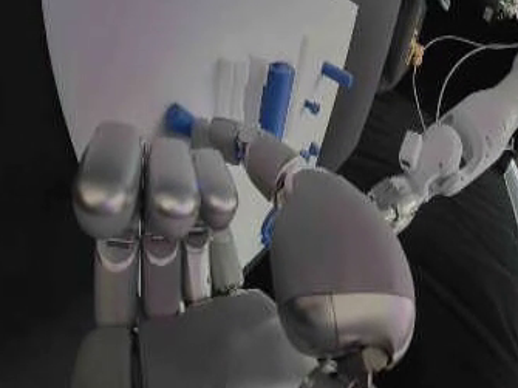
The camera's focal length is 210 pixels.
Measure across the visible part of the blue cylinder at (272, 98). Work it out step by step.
Physical size ~ 2.6 cm
Edges: (261, 96), (290, 101)
Apparent size = sqrt((290 - 261)**2 + (101 - 96)**2) = 29 px
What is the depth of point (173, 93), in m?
0.13
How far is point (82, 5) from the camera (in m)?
0.07
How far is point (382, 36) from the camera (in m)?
0.43
